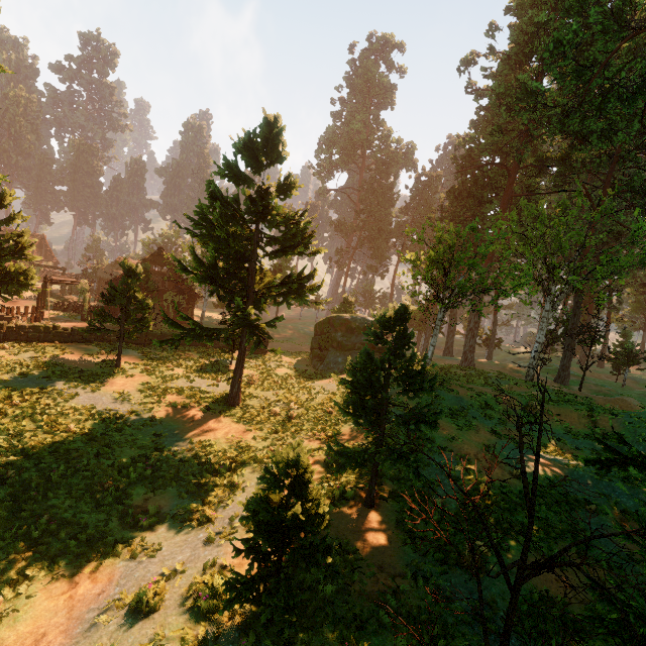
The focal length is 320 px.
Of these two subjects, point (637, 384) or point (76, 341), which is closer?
point (76, 341)

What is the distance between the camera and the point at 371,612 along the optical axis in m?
6.46

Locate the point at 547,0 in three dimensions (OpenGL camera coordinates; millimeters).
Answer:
(19045, 27348, -27391)

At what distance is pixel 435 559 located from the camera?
7973 mm

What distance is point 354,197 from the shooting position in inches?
2894

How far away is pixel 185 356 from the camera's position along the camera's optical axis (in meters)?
24.7

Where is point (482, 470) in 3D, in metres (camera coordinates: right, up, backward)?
(6.00, -5.55, -12.12)

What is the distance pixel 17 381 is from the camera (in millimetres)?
14930

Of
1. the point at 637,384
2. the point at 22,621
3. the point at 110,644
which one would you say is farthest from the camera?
the point at 637,384

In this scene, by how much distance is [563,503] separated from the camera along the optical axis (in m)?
11.5

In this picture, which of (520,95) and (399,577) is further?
(520,95)

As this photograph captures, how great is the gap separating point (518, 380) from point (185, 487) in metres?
26.6

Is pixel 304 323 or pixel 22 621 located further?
pixel 304 323

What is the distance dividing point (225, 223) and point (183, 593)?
538 inches

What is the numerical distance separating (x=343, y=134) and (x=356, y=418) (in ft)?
197

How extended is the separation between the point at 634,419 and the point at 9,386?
30.8 m

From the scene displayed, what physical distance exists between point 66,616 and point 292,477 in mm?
5598

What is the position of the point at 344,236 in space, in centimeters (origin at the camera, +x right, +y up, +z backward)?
(408, 1623, -6075)

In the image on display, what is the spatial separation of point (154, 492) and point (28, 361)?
12.5m

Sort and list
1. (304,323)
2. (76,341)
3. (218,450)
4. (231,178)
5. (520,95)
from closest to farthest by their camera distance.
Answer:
(218,450)
(231,178)
(76,341)
(520,95)
(304,323)

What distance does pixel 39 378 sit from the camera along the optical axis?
51.4ft

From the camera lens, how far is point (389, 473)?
11.5 meters

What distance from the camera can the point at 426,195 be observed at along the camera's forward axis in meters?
55.4
